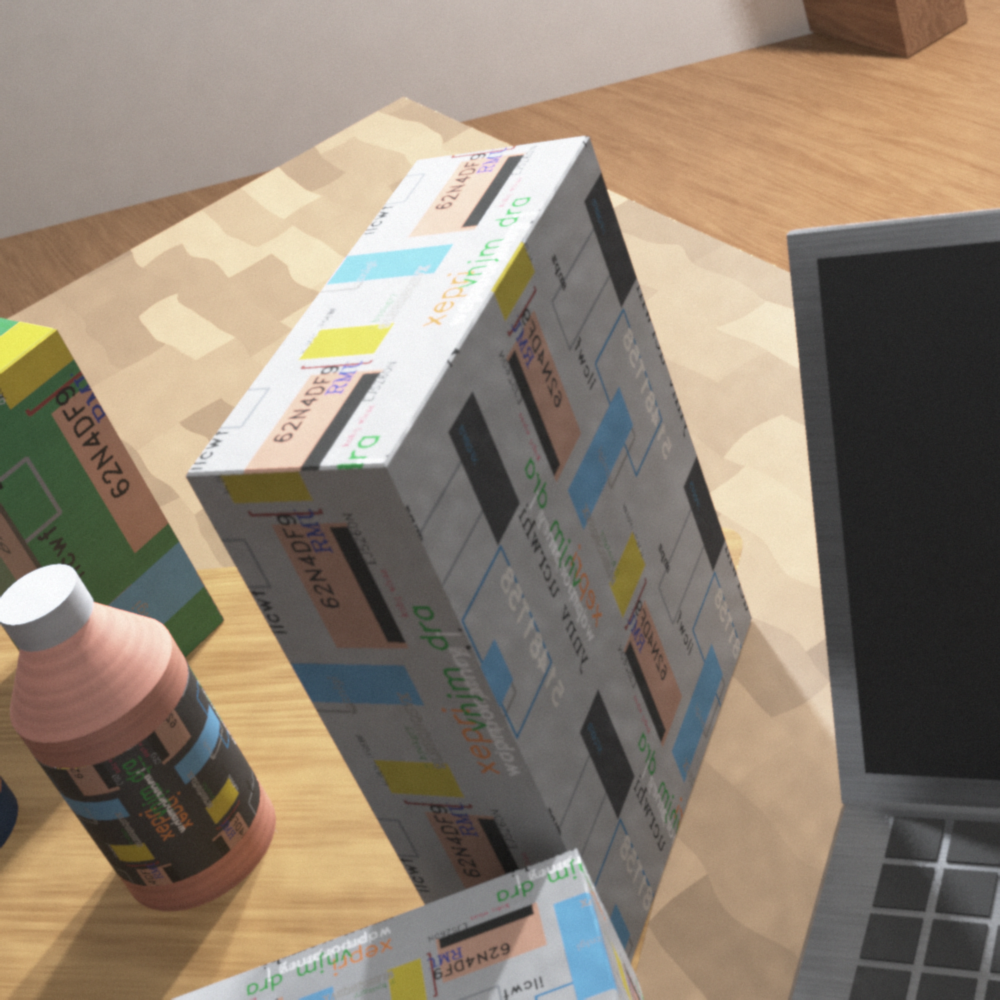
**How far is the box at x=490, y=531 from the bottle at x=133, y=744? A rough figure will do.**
19 centimetres

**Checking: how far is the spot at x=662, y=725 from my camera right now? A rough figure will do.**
57 centimetres

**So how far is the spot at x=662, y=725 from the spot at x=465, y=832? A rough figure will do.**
9 centimetres

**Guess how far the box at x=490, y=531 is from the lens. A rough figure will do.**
47 centimetres

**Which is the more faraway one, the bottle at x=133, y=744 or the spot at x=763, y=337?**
the spot at x=763, y=337

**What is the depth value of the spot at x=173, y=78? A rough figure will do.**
303 centimetres

